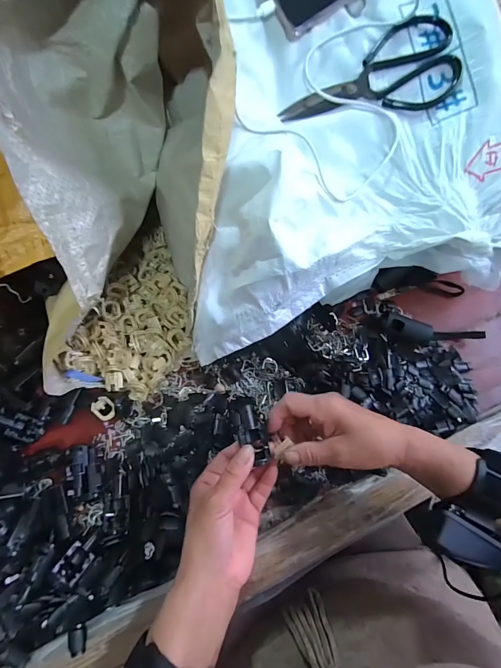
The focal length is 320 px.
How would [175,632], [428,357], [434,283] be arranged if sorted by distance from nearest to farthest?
[175,632] < [428,357] < [434,283]

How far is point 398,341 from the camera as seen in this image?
0.430 m

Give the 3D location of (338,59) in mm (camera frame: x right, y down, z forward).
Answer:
(102, -317, 373)

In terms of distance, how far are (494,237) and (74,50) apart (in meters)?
0.477

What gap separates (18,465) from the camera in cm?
34.5

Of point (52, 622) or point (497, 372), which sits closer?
point (52, 622)

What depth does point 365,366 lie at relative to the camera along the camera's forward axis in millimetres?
411

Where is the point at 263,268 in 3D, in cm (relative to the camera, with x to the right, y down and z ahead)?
(1.3, -6.7, 33.0)

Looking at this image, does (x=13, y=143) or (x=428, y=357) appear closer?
(x=13, y=143)

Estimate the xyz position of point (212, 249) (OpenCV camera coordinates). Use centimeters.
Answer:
(-4.3, -9.5, 36.3)

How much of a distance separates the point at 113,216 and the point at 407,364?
390 mm

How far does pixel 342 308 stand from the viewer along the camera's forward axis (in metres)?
0.462

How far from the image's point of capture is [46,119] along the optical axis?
283 millimetres

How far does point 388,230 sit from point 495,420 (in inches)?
10.56

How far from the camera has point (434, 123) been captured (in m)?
0.370

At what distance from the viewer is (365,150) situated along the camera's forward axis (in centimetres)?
37.9

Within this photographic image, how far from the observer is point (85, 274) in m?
0.296

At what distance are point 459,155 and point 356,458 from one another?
0.354 metres

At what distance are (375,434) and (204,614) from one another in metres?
0.187

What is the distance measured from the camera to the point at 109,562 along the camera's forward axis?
31.1cm

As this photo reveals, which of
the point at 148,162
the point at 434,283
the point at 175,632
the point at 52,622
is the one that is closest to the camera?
the point at 175,632

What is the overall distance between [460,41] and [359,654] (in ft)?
2.097

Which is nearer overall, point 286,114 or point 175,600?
point 175,600
